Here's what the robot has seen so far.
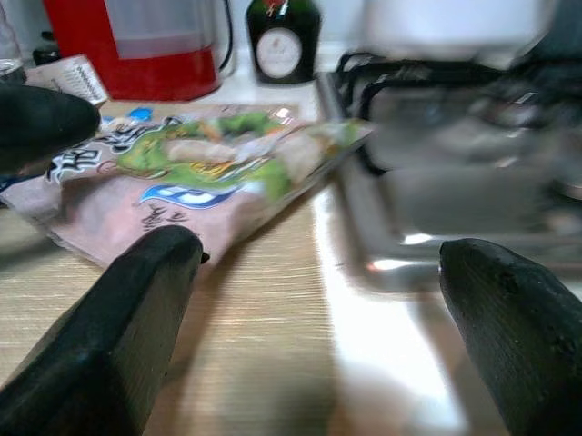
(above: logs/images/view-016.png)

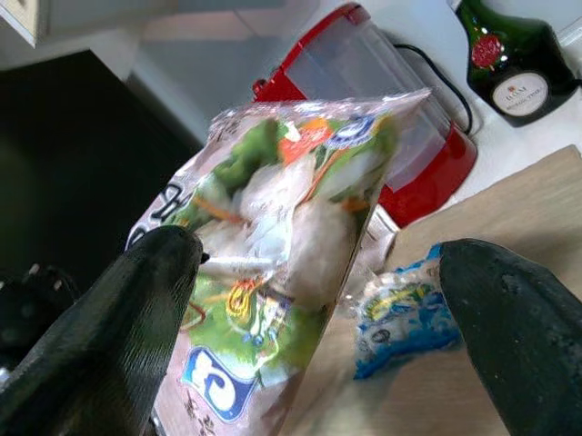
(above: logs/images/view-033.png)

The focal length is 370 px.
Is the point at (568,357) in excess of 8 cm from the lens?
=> No
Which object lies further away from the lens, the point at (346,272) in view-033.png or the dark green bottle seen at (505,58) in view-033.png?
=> dark green bottle seen at (505,58) in view-033.png
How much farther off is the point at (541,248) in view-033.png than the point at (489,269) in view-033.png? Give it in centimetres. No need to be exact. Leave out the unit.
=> 21
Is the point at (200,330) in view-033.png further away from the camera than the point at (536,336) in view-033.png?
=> Yes
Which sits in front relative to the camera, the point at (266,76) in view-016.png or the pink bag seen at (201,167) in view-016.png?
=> pink bag seen at (201,167) in view-016.png
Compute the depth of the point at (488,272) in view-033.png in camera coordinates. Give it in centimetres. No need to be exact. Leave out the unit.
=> 8
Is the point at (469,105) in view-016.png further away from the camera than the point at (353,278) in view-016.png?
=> Yes
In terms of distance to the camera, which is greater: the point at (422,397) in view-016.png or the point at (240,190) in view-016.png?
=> point at (240,190) in view-016.png
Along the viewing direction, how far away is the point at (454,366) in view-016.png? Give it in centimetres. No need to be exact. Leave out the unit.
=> 11
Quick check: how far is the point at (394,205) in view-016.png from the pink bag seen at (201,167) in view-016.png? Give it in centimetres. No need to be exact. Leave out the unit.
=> 9
